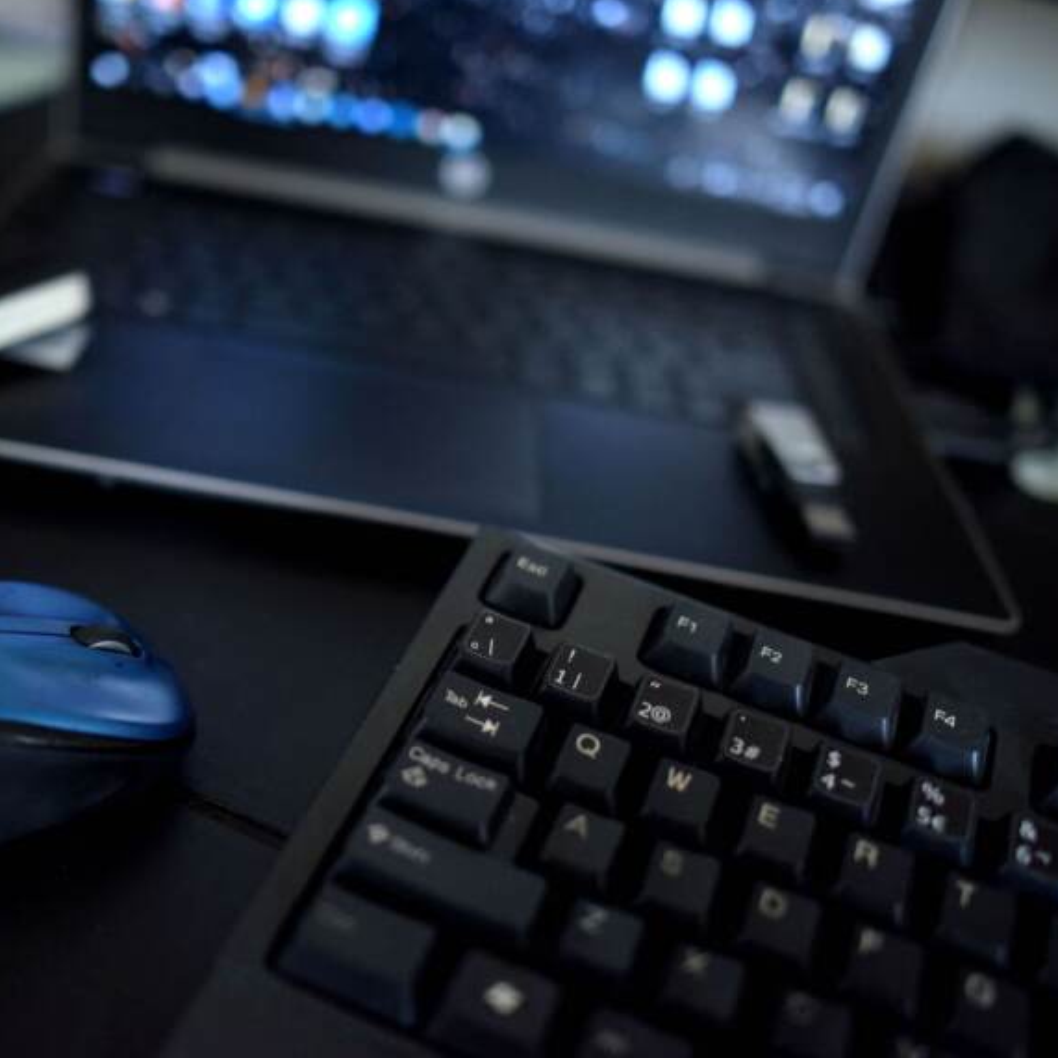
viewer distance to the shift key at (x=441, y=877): 317 mm
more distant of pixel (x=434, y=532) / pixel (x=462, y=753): pixel (x=434, y=532)
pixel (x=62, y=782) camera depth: 335 mm
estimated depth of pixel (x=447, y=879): 317 mm
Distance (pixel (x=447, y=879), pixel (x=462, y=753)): 28 mm
